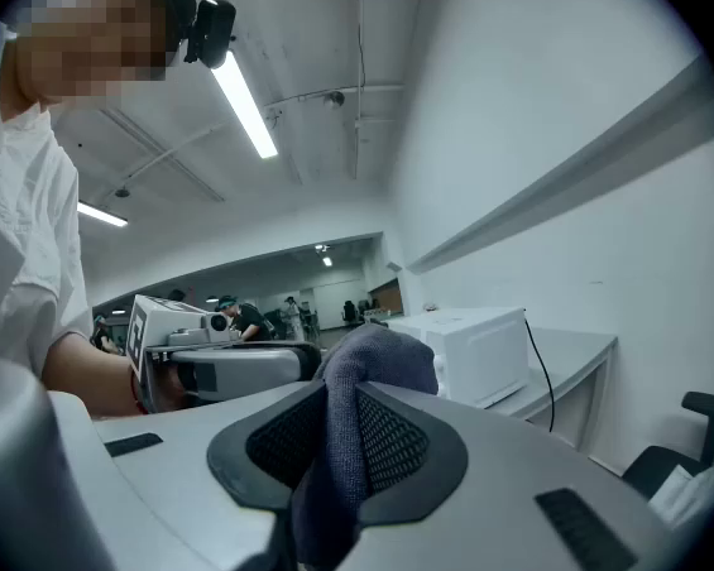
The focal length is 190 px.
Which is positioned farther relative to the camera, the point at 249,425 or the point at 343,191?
the point at 343,191

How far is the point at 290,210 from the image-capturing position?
2824 mm

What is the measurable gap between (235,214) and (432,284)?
3.28 metres

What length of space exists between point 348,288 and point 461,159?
4.72m

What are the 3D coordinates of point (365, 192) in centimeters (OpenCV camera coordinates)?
(16.0, -151.8, 292.8)

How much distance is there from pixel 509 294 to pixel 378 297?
446.4 cm

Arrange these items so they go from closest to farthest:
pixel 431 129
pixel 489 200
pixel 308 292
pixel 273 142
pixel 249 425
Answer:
pixel 249 425
pixel 489 200
pixel 431 129
pixel 273 142
pixel 308 292

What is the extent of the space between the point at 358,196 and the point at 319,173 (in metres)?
0.76

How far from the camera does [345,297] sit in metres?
5.55

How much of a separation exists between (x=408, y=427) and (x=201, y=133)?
2612mm

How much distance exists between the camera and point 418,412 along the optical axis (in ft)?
0.23

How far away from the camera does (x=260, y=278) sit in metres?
4.87

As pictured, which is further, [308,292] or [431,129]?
[308,292]

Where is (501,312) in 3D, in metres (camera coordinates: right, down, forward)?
(0.410, 0.077, 0.475)

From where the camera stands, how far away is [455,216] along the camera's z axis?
1.35m

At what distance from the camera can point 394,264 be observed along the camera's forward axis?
288.8 centimetres

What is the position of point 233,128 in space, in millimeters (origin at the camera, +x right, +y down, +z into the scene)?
(-1397, -1840, 1549)

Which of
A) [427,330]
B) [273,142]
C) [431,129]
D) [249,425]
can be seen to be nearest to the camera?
[249,425]

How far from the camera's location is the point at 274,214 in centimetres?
280.3

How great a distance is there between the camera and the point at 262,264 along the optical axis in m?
4.89

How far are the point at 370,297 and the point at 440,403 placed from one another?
5.61 m

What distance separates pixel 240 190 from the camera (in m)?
2.71

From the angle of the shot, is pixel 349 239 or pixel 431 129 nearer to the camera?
pixel 431 129
